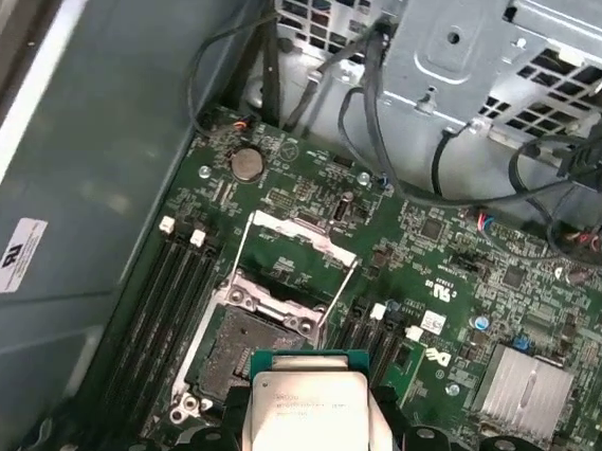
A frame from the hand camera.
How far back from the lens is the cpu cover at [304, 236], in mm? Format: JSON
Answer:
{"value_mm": 264}
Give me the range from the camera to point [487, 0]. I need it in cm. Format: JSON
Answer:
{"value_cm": 19.4}
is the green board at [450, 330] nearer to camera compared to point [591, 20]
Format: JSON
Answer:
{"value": false}
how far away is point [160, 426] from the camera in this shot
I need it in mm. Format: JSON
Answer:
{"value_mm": 251}
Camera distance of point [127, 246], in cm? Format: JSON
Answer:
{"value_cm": 24.5}
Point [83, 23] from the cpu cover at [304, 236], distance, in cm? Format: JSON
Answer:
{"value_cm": 16.4}
